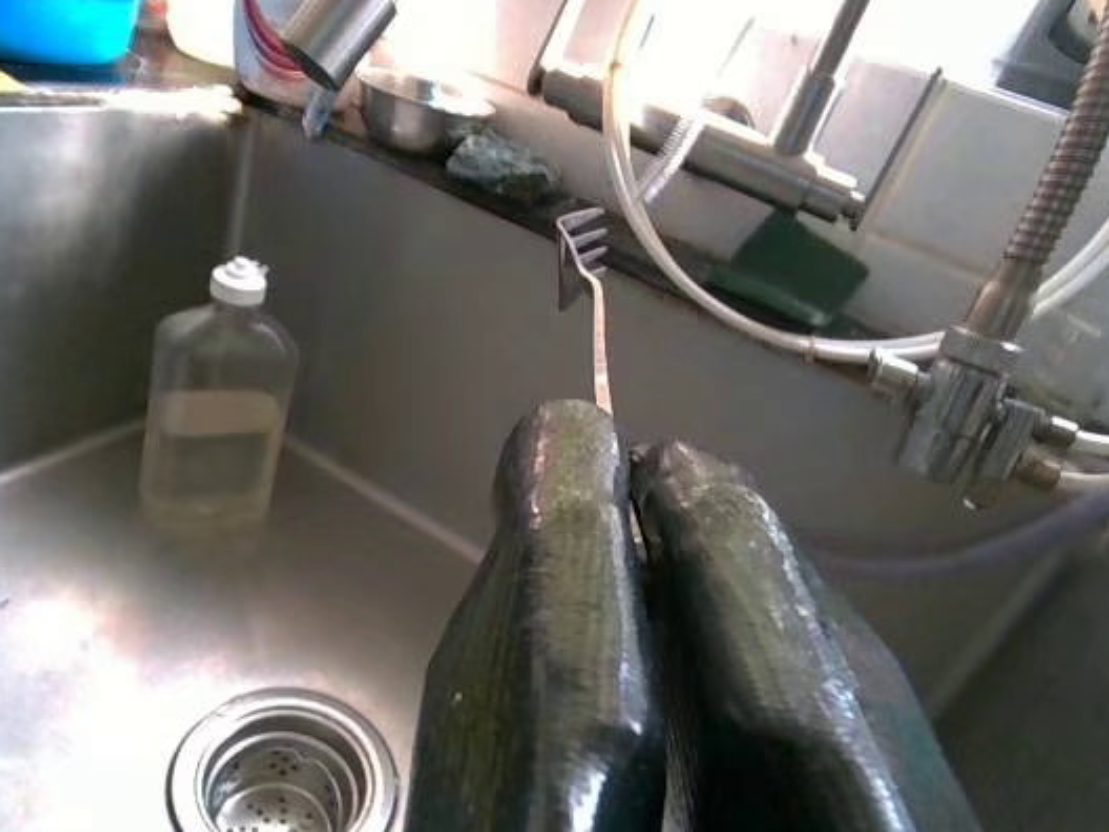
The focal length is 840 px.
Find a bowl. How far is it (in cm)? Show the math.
Pixel: (419, 116)
Edges: (362, 101), (472, 129)
Size in pixels = sqrt((472 - 362)**2 + (129 - 101)**2) = 114 px
True size ~ 6.9 cm
Distance = focal length * true size / size in pixels = 840 * 6.9 / 114 = 50.8 cm
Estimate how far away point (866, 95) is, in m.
0.41
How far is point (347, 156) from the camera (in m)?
0.51
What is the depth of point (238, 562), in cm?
51.5
